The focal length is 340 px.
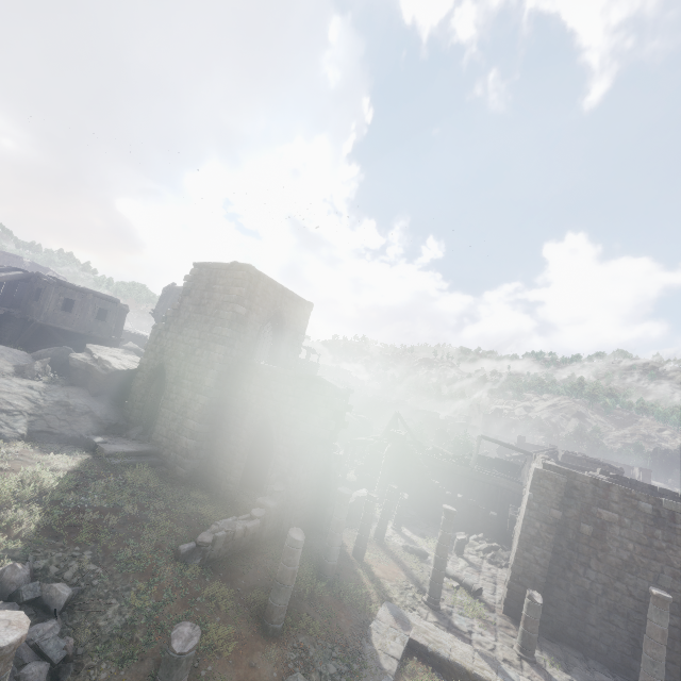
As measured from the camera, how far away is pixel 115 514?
1088 centimetres

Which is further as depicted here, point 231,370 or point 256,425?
point 231,370

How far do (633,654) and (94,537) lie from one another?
65.3 ft

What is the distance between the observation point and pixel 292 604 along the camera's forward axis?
35.7 ft

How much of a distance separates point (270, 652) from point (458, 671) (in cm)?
622

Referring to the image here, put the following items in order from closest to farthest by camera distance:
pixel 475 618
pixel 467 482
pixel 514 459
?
pixel 475 618 < pixel 467 482 < pixel 514 459

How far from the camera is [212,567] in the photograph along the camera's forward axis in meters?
10.6

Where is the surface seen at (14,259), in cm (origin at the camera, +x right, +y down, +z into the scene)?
(-4448, -1110, 4644)

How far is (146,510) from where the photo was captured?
11734mm

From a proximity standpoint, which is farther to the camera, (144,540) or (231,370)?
(231,370)

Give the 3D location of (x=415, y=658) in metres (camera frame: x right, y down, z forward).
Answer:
(2.41, 10.20, 10.94)

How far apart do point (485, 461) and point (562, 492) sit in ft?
82.2

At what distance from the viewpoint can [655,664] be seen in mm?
10922

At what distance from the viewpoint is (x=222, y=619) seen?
9117 millimetres

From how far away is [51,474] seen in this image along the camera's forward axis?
34.9ft

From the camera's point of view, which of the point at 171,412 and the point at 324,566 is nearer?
the point at 324,566

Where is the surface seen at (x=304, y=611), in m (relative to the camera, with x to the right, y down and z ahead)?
(-1.14, 8.64, 10.87)

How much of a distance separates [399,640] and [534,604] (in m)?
5.40

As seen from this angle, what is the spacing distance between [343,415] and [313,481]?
3.40m

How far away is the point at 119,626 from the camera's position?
7.81 metres

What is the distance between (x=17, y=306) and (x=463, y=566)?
1365 inches

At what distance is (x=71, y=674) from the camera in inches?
262

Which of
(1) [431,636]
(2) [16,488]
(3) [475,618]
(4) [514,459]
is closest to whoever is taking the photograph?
(2) [16,488]
